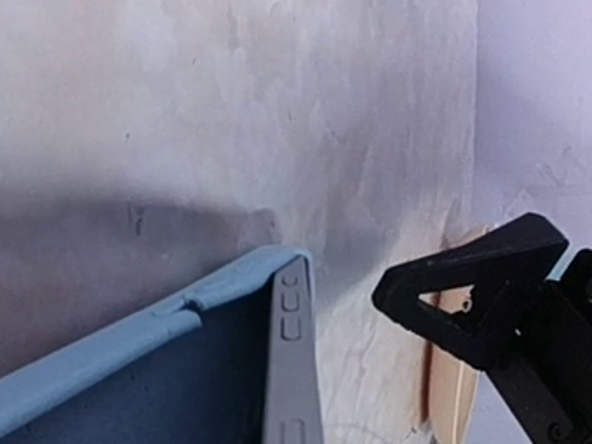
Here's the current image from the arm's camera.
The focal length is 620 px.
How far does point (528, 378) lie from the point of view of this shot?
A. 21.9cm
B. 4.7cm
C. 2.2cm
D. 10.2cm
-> A
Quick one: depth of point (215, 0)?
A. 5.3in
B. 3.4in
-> A
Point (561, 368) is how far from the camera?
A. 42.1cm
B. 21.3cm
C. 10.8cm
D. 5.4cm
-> B
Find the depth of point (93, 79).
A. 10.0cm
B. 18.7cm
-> A
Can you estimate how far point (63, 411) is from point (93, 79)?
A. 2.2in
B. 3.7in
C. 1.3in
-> A
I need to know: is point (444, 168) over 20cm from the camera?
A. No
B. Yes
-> B
